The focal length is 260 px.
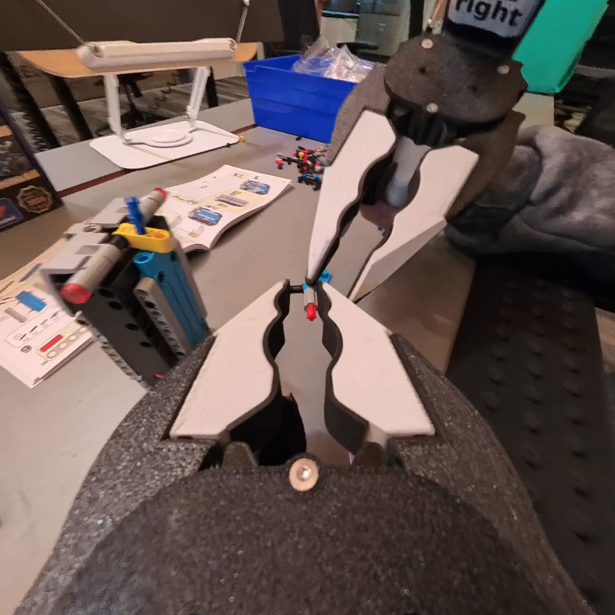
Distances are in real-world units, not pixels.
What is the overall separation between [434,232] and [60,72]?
0.447 metres

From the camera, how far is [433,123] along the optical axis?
14.2 cm

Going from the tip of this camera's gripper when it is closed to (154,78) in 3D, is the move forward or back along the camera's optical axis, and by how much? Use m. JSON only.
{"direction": "forward", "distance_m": 2.111}

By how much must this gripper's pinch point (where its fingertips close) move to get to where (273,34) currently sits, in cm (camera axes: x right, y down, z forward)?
(-5.8, -45.3, 28.9)

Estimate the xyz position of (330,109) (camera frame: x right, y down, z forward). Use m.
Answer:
(0.042, -0.362, 0.472)

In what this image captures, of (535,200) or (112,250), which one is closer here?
(112,250)

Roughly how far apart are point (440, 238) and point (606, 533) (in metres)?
0.280

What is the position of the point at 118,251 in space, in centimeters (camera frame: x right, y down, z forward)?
(-8.1, -2.4, 11.1)

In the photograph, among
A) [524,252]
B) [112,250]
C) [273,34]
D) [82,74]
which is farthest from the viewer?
[273,34]

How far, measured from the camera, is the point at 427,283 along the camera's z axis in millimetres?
269

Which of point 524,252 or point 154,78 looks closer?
point 524,252

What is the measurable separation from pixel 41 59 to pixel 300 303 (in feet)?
1.288

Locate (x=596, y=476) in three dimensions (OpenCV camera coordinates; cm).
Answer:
(16.0, 9.4, 14.3)

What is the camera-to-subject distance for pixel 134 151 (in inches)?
17.50

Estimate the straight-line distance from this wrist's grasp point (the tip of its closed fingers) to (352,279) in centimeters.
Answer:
12.6

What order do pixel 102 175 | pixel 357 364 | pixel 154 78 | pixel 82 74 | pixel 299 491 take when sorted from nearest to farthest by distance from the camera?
1. pixel 299 491
2. pixel 357 364
3. pixel 82 74
4. pixel 102 175
5. pixel 154 78

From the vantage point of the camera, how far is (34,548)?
0.425ft

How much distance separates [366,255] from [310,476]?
269 millimetres

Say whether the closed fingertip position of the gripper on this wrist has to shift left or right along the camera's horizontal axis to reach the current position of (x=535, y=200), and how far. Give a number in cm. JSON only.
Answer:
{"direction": "right", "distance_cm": 19.5}

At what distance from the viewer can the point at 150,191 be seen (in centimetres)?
36.6

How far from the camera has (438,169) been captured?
0.442ft

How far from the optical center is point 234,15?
0.395 m

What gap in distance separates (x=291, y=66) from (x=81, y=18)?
42.8cm

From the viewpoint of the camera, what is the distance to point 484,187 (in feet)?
0.428

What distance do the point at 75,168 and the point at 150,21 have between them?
0.751ft

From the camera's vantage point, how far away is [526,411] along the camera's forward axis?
0.166 m

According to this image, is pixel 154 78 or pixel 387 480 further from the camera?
pixel 154 78
